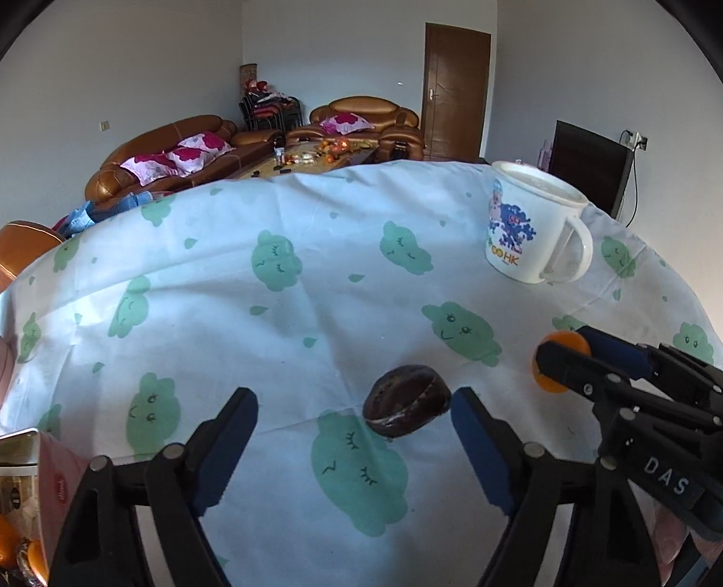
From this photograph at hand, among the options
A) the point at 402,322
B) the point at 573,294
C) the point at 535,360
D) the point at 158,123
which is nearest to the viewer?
the point at 535,360

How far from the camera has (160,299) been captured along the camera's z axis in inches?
8.20

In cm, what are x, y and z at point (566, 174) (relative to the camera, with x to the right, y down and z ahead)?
(119.5, -72.0, 128.4)

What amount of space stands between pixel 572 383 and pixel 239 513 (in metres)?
0.168

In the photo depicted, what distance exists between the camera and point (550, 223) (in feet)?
0.664

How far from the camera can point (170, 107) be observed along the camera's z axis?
2.120 meters

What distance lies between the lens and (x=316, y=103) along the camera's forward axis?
3420 mm

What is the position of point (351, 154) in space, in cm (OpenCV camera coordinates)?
(-6.6, -96.1, 184.1)

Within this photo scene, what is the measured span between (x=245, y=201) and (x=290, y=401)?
0.196 m

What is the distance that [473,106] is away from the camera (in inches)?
125.19

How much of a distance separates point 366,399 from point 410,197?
0.222m

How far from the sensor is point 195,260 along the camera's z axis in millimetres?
236

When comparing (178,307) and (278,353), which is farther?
(178,307)

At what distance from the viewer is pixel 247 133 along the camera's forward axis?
2.773m

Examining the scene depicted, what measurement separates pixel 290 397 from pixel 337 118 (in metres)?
3.462

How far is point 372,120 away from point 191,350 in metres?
3.535

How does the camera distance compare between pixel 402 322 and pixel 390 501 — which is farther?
pixel 402 322

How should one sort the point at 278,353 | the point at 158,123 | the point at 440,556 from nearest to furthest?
the point at 440,556 → the point at 278,353 → the point at 158,123

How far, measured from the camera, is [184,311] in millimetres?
202

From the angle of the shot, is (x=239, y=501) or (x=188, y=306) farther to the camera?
(x=188, y=306)

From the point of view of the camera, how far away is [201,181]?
1.851 metres

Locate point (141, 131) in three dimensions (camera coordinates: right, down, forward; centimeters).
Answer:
(-208.7, -162.4, 187.7)

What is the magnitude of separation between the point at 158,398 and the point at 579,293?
0.377 m
